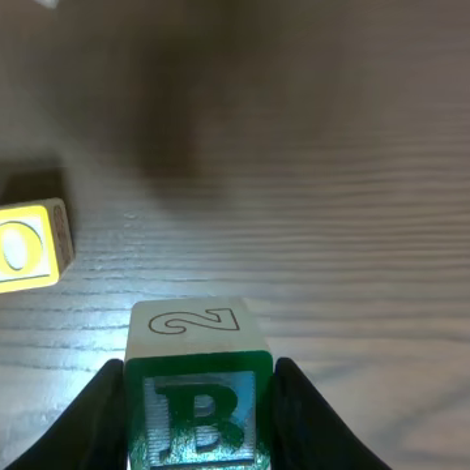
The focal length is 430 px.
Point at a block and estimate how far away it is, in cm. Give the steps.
Location: (200, 363)
Edge pixels: (126, 384), (269, 383)
Apparent size = sqrt((269 - 126)**2 + (384 - 383)**2) = 143 px
True size ~ 2.7 cm
Distance from the camera = focal length * true size / apparent size = 430 * 2.7 / 143 = 8.1 cm
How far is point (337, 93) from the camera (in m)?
0.18
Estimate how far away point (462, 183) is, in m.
0.19
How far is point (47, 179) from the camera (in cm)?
17.7
